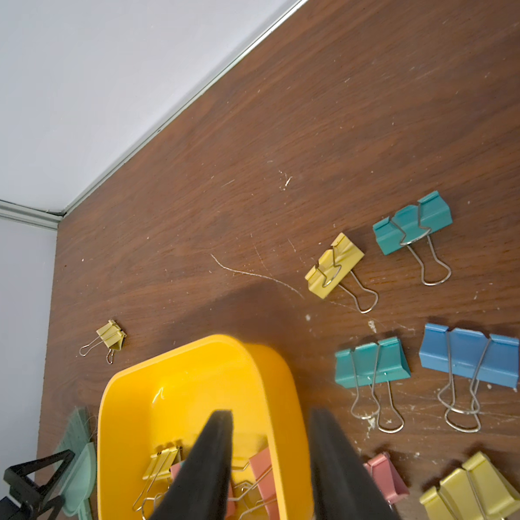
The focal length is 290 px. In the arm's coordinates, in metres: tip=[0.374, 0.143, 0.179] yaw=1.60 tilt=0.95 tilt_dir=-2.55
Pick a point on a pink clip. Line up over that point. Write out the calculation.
Pink clip: pixel (384, 473)
Where the gripper would land: (386, 389)
Error right in the picture ~ -0.006 m
Error up in the picture ~ -0.051 m
Picture right, in the arm's axes = (cos(yaw), sin(yaw)) = (cos(1.60), sin(1.60)) = (-0.029, 1.000)
Picture up, in the arm's axes = (-sin(yaw), cos(yaw)) = (-1.000, -0.029)
Move = error right * picture right + error up * picture up = -0.006 * (-0.029, 1.000) + (-0.051) * (-1.000, -0.029) = (0.051, -0.005) m
Goal = tip + move = (0.374, 0.143) + (0.051, -0.005) = (0.425, 0.138) m
Length of the move = sqrt(0.051**2 + (-0.005)**2) = 0.051 m
Lined up already (within 0.02 m)? 0.051 >= 0.02, so no
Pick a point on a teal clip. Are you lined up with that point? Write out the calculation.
Teal clip: pixel (427, 217)
Where the gripper would land: (386, 389)
Error right in the picture ~ 0.045 m
Error up in the picture ~ 0.111 m
Picture right, in the arm's axes = (cos(yaw), sin(yaw)) = (cos(1.60), sin(1.60)) = (-0.029, 1.000)
Picture up, in the arm's axes = (-sin(yaw), cos(yaw)) = (-1.000, -0.029)
Move = error right * picture right + error up * picture up = 0.045 * (-0.029, 1.000) + 0.111 * (-1.000, -0.029) = (-0.112, 0.042) m
Goal = tip + move = (0.374, 0.143) + (-0.112, 0.042) = (0.262, 0.185) m
Length of the move = sqrt((-0.112)**2 + 0.042**2) = 0.120 m
Lined up (within 0.02 m)? 0.120 >= 0.02, so no
